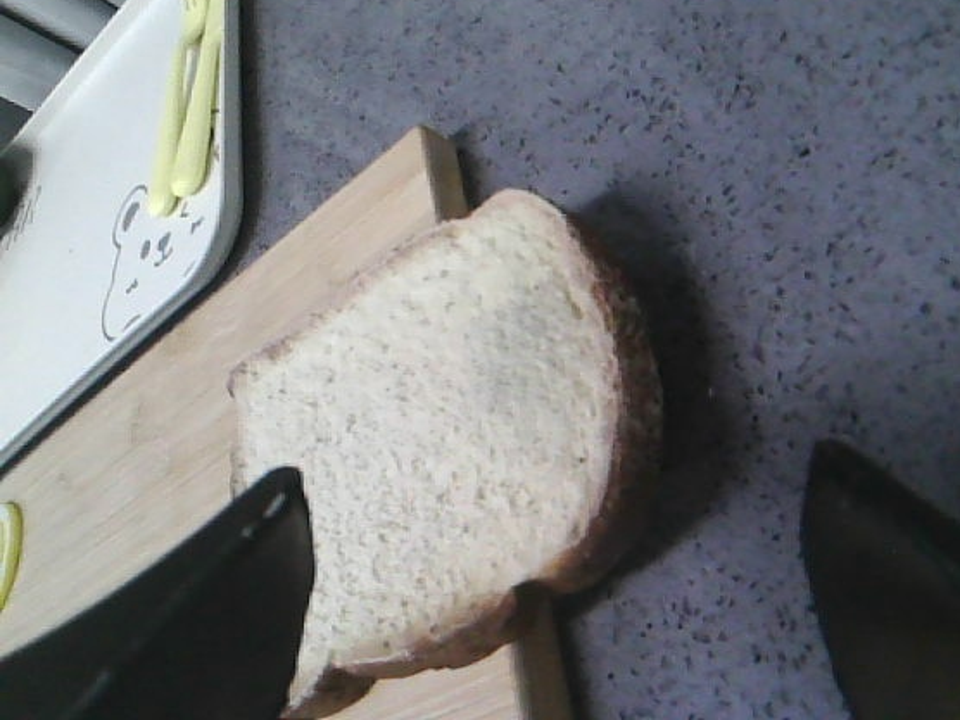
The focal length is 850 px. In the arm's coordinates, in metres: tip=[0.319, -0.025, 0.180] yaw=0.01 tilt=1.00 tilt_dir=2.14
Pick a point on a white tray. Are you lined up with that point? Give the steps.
White tray: pixel (94, 271)
Where the gripper would land if it went straight down: (818, 567)
Gap right in the picture ≈ -0.378 m
Gap up in the picture ≈ 0.186 m
Picture right, in the arm's axes = (cos(yaw), sin(yaw)) = (cos(0.01), sin(0.01)) = (1.000, 0.010)
Picture up, in the arm's axes = (-sin(yaw), cos(yaw)) = (-0.010, 1.000)
Move = gap right × picture right + gap up × picture up = -0.378 × (1.000, 0.010) + 0.186 × (-0.010, 1.000) = (-0.380, 0.182) m
Goal = tip + move = (0.319, -0.025) + (-0.380, 0.182) = (-0.061, 0.157) m
Length of the move = √((-0.380)² + 0.182²) = 0.421 m
Lined up (within 0.02 m)? 0.421 ≥ 0.02, so no
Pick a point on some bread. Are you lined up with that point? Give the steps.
Bread: pixel (461, 410)
Where the gripper would land if it went straight down: (818, 567)
Gap right in the picture ≈ -0.068 m
Gap up in the picture ≈ 0.039 m
Picture right, in the arm's axes = (cos(yaw), sin(yaw)) = (cos(0.01), sin(0.01)) = (1.000, 0.010)
Picture up, in the arm's axes = (-sin(yaw), cos(yaw)) = (-0.010, 1.000)
Move = gap right × picture right + gap up × picture up = -0.068 × (1.000, 0.010) + 0.039 × (-0.010, 1.000) = (-0.068, 0.038) m
Goal = tip + move = (0.319, -0.025) + (-0.068, 0.038) = (0.251, 0.013) m
Length of the move = √((-0.068)² + 0.038²) = 0.078 m
Lined up (within 0.02 m)? 0.078 ≥ 0.02, so no
